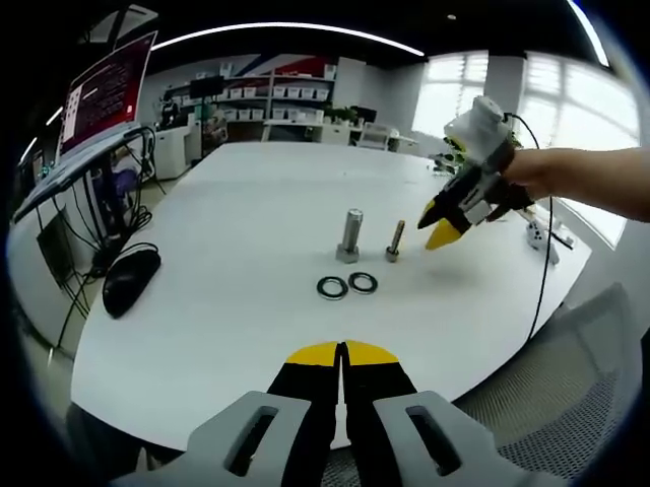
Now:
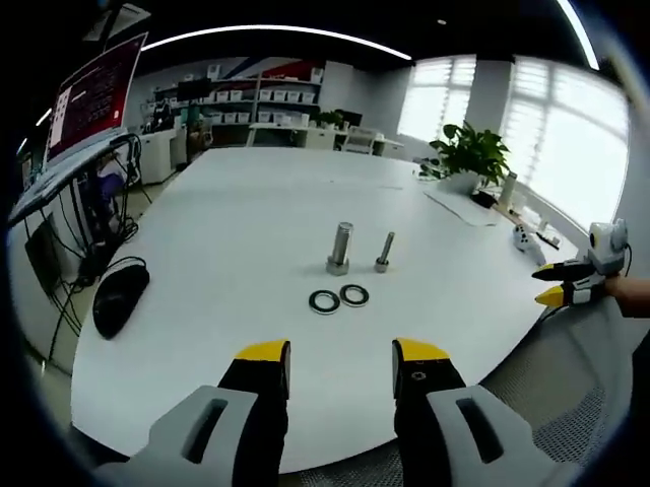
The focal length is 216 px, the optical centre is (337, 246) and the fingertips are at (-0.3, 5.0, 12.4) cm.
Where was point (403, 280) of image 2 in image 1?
[412, 270]
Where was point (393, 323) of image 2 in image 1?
[399, 313]
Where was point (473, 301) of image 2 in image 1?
[483, 295]
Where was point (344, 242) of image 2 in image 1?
[354, 229]
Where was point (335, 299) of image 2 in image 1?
[343, 285]
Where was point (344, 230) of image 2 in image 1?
[354, 217]
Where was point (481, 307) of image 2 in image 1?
[491, 302]
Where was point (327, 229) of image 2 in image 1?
[338, 219]
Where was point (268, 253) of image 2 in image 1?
[279, 240]
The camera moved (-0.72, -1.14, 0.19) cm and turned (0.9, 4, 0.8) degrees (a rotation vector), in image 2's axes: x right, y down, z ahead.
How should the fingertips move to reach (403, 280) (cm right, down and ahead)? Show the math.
In image 1: (412, 270)
Lens distortion: small
Corrected for the turn = (412, 270) rotated by (-0.9, -4, -0.8) degrees = (396, 272)
Shift in y = 272 - 280 = -8 px, too small to triangulate
Estimated depth ≈ 29.3 cm
Right of the camera ≈ 9.4 cm
Down from the camera ≈ 4.8 cm
From the fingertips = (right, down, depth) - fingertips = (9.4, 4.8, 29.3) - (-0.3, 5.0, 12.4) = (9.7, -0.2, 16.9) cm
Is that point where the fingertips would close? no
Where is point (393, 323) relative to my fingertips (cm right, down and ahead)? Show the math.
In image 1: (399, 313)
Lens distortion: too large to triangulate
Estimated depth ≈ 22.7 cm
Right of the camera ≈ 6.3 cm
Down from the camera ≈ 8.7 cm
From the fingertips = (right, down, depth) - fingertips = (6.3, 8.7, 22.7) - (-0.3, 5.0, 12.4) = (6.6, 3.7, 10.3) cm
Is that point where the fingertips would close? no
